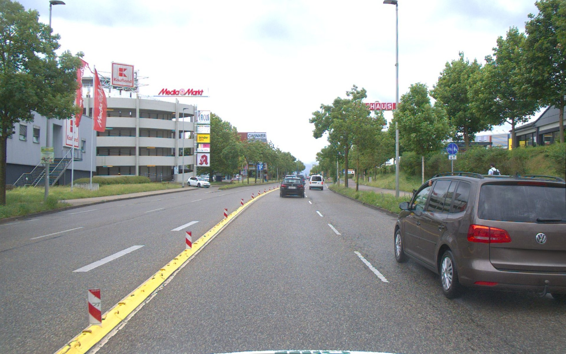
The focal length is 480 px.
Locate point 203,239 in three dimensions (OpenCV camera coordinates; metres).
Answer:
(-1.95, 1.43, 11.02)

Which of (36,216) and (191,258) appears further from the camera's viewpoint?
(36,216)

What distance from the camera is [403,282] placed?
23.4 feet

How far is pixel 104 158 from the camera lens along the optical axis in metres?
73.7

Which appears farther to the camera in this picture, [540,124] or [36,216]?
[540,124]

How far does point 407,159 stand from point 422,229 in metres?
52.5

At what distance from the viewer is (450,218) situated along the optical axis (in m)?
6.61

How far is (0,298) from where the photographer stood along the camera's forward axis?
19.7 feet

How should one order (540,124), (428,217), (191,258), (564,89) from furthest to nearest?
(540,124), (564,89), (191,258), (428,217)

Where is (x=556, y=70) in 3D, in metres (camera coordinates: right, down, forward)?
(17.17, -6.34, 30.42)

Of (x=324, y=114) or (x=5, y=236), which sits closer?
(x=5, y=236)

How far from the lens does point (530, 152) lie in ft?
116

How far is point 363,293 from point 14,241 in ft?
31.4

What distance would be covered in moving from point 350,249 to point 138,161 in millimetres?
69496

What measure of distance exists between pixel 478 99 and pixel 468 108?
21.8ft

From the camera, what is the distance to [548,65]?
31.0m

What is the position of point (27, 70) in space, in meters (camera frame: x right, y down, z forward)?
(-11.18, -4.26, 20.46)

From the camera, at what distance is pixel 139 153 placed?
247 feet

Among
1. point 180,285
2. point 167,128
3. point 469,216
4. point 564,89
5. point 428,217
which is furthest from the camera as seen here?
point 167,128

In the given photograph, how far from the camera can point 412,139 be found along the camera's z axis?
67.4ft

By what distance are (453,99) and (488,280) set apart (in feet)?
147

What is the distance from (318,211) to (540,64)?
20051 millimetres

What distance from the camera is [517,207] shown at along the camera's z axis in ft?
17.2
